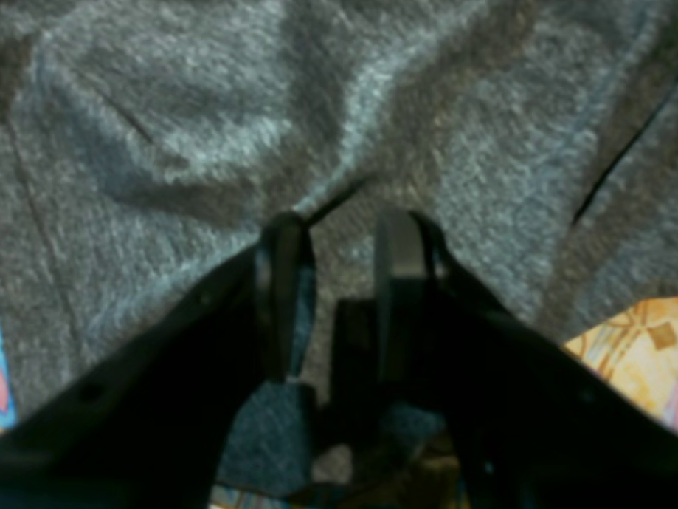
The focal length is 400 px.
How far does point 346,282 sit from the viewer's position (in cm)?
13.0

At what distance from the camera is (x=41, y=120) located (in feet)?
0.439

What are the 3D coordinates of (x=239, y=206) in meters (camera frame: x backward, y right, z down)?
(-0.127, -0.031, -0.015)

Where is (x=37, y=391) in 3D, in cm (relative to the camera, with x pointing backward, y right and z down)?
(-13.5, -10.0, 4.6)

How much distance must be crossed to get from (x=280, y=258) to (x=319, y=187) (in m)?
0.044

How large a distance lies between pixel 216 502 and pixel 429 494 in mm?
71

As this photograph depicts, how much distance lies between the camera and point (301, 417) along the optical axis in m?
0.128

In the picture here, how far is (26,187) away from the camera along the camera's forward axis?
13.5 centimetres

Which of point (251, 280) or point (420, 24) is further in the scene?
point (420, 24)

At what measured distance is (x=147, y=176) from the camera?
123 mm

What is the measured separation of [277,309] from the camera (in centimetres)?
8.6

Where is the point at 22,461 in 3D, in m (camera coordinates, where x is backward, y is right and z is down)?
(-0.047, -0.037, 0.024)

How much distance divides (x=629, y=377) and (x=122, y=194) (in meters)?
0.176

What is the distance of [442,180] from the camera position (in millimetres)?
130

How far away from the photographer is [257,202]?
0.125m

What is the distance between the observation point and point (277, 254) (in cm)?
9.0

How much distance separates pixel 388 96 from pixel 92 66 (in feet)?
0.318

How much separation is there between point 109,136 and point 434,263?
10.4 cm

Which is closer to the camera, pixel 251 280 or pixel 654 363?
pixel 251 280

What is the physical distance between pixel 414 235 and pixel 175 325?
5.3 cm

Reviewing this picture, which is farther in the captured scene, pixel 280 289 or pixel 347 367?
pixel 347 367
